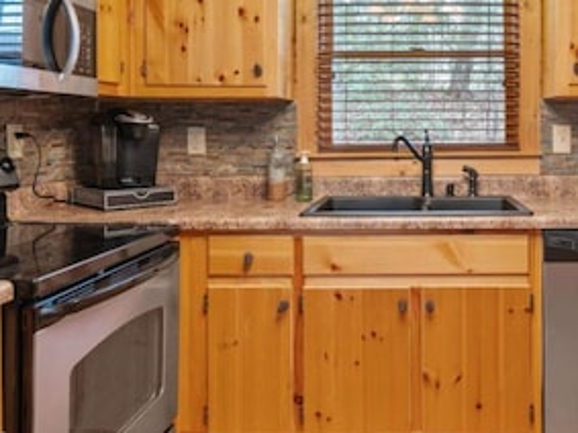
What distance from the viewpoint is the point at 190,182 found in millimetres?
2861

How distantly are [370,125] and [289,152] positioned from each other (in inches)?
15.1

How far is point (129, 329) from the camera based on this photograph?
1924mm

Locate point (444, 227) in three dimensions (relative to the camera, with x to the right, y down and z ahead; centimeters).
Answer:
(54, 4, 207)

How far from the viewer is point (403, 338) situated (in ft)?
7.08

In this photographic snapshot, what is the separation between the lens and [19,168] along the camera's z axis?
251cm

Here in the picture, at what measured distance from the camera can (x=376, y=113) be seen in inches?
108

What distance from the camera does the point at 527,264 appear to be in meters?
2.04

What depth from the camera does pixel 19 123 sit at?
98.2 inches

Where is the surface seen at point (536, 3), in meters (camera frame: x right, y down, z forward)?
(1.10, -0.95, 2.51)

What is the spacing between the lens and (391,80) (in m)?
2.72

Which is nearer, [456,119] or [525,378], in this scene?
[525,378]

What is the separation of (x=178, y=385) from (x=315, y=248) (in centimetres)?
66

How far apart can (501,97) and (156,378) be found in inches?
69.4

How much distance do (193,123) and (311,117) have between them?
1.71 ft

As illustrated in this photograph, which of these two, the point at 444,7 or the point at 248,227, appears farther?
the point at 444,7

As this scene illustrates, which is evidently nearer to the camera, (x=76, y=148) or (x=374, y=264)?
(x=374, y=264)

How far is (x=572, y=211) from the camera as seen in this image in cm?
209

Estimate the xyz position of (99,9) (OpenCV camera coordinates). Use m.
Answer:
(-0.66, -0.76, 2.34)

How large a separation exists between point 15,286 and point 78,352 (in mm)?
259

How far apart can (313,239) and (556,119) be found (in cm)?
124
